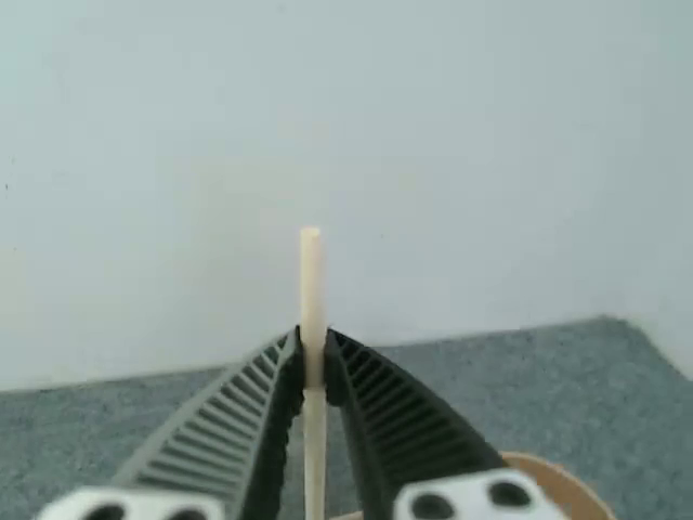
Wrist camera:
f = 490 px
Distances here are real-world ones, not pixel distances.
Measured point to point, the spot at pixel column 512, row 17 and the spot at pixel column 31, row 204 are 0.334 m apart.
The estimated depth of the spot at pixel column 389, row 321 from the camera is 0.502 m.
Looking at the spot at pixel column 512, row 17 and the spot at pixel column 583, row 115, the one further back is the spot at pixel column 583, row 115.
